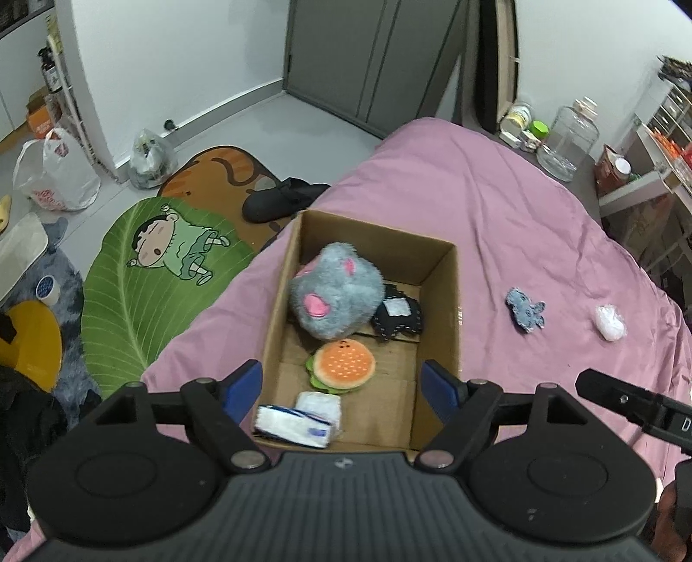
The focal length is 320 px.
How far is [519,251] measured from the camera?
43.2cm

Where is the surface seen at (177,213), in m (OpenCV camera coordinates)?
(-0.525, -0.241, 0.914)

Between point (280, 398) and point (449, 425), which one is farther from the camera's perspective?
point (280, 398)

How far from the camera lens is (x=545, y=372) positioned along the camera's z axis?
34.1cm

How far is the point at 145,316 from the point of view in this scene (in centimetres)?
74.1

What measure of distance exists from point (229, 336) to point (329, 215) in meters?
0.155

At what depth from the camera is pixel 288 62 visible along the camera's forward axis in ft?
4.060

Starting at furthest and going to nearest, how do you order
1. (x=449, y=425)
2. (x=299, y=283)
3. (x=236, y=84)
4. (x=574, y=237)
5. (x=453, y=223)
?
(x=236, y=84), (x=574, y=237), (x=453, y=223), (x=299, y=283), (x=449, y=425)

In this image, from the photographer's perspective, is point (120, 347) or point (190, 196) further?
point (190, 196)

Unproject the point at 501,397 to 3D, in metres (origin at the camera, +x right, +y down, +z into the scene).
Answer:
(0.049, 0.034, 0.088)

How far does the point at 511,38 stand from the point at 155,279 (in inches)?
50.92

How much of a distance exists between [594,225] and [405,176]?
0.411 m

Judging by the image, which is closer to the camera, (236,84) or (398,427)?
(398,427)

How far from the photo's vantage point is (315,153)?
1169 millimetres

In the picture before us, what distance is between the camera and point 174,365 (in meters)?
0.287

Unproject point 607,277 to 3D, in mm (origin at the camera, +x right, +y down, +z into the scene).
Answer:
(482, -21, 443)

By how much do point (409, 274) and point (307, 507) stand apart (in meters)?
0.315

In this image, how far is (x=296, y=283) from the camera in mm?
279

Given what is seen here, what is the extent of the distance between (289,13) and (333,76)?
383 millimetres

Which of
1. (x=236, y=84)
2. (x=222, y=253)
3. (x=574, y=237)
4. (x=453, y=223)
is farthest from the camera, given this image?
(x=236, y=84)

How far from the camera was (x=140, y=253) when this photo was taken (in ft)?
2.708

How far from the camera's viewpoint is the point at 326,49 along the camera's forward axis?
1095mm

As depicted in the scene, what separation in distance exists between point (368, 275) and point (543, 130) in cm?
77.0
